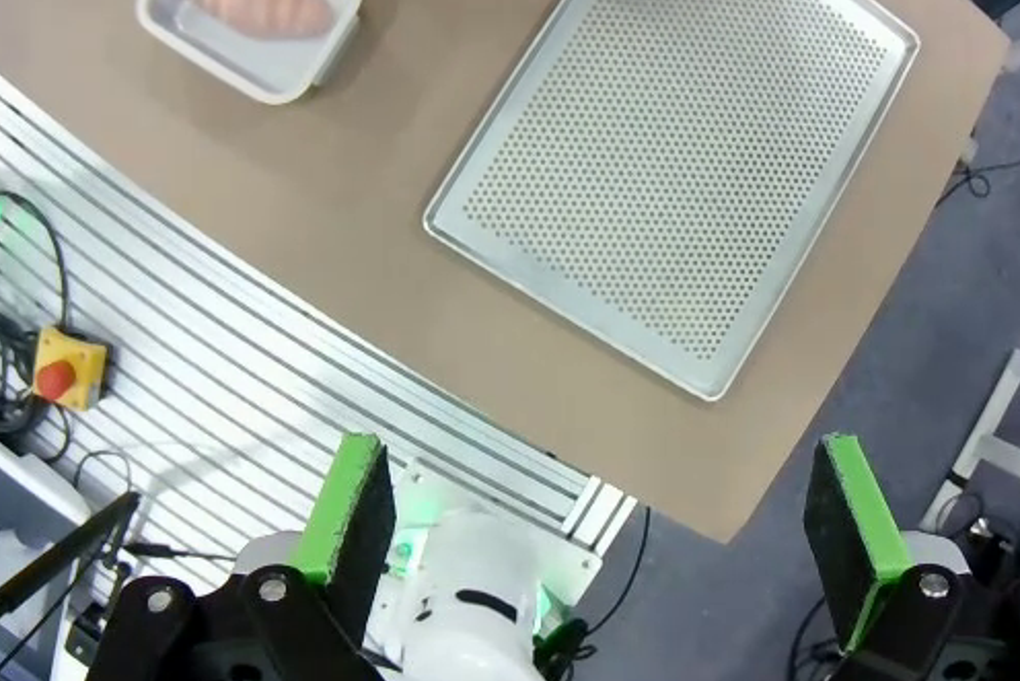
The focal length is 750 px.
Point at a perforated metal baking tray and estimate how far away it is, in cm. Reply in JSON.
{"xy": [650, 177], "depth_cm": 64.8}
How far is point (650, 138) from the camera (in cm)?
64.7
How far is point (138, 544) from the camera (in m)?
0.730
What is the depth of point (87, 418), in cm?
72.5
